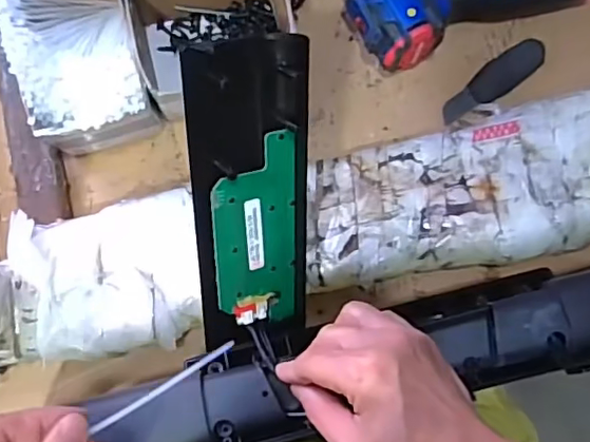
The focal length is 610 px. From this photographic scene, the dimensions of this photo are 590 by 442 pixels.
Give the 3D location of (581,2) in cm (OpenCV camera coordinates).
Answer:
(24.6, -18.8, 53.3)

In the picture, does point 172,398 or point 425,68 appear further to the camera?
point 425,68

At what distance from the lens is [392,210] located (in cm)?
47.2

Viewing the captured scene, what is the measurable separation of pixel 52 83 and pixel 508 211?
35.6 centimetres

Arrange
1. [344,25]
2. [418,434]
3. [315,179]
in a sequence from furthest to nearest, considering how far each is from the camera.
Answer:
[344,25], [315,179], [418,434]

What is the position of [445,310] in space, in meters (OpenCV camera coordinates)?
(0.101, 0.060, 0.409)

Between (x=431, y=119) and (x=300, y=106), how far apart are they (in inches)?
8.62

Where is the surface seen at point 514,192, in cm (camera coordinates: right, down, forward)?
(17.0, -2.2, 47.5)

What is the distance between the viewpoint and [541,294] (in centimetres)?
38.2

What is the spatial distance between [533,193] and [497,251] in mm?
55

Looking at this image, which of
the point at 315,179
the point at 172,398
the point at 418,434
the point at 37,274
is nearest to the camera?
the point at 418,434

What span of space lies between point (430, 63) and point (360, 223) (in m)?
0.167

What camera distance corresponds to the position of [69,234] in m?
0.454

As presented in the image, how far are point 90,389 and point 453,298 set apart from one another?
0.307 meters

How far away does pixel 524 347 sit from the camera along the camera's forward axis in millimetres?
373

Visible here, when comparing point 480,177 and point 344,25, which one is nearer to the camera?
point 480,177

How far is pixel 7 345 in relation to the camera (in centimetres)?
42.1

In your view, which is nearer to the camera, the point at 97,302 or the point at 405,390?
the point at 405,390

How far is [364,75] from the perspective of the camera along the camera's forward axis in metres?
0.533

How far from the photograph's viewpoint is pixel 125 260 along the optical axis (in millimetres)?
453

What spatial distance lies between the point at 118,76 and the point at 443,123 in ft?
0.894

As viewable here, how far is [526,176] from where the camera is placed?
1.576ft

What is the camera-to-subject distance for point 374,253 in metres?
0.466
